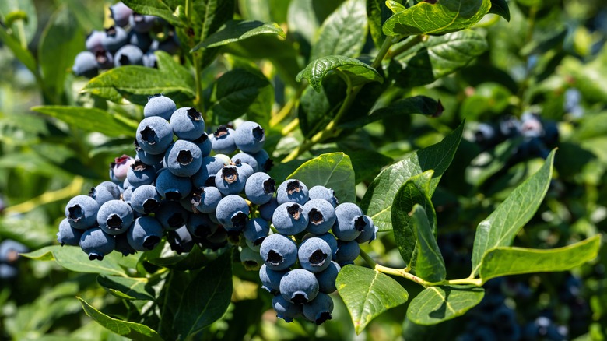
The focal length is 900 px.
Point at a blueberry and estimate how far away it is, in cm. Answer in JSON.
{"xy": [349, 222], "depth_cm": 36.9}
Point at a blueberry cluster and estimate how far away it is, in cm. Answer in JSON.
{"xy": [523, 130], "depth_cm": 59.2}
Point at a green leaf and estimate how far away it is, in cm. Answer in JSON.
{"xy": [512, 213], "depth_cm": 36.3}
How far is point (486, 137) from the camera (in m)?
0.59
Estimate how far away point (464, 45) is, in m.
0.45
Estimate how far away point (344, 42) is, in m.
0.47
